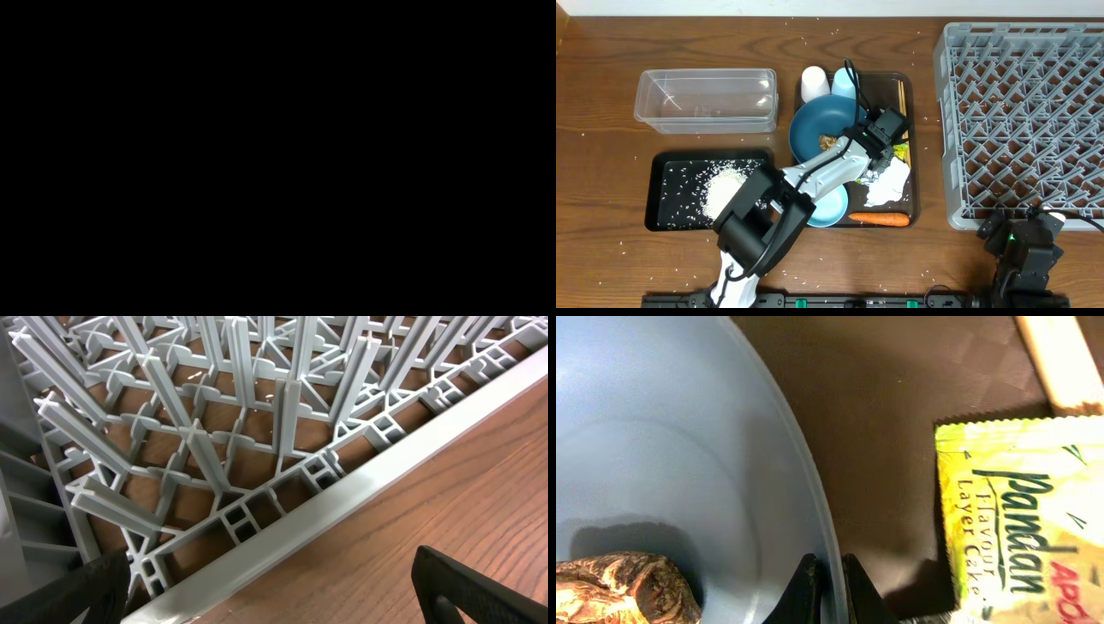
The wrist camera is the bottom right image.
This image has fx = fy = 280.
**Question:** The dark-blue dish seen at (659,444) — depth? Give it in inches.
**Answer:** ~4.2in.

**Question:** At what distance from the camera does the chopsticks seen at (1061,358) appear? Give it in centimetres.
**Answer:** ~9.6cm.

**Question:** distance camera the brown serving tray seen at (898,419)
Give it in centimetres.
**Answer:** ~10.6cm.

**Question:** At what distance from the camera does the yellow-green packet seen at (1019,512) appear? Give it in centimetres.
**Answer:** ~9.3cm.

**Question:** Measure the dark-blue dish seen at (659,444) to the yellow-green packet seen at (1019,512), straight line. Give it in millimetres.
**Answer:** ~133mm.

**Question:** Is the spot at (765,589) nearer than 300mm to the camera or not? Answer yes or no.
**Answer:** Yes.

